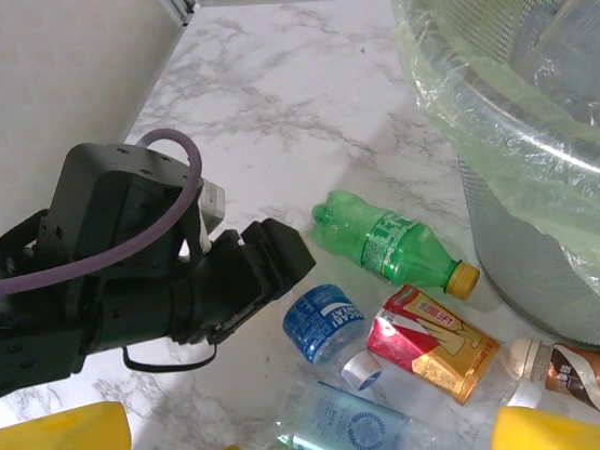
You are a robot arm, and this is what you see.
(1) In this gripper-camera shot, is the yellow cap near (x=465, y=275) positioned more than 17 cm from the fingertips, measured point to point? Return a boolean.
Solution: true
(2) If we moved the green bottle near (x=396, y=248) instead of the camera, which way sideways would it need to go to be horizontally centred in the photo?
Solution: left
